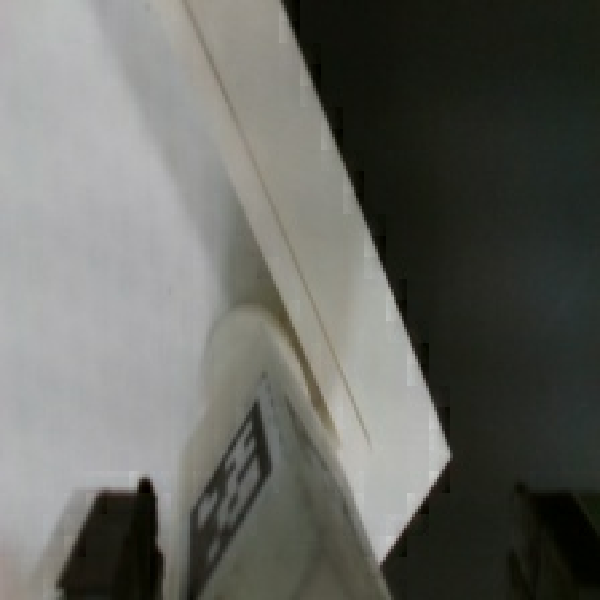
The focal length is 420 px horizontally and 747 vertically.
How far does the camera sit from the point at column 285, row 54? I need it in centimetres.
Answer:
11.5 centimetres.
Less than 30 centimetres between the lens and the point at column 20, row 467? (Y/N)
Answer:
Y.
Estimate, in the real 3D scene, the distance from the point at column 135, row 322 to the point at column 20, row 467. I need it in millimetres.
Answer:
45 millimetres.
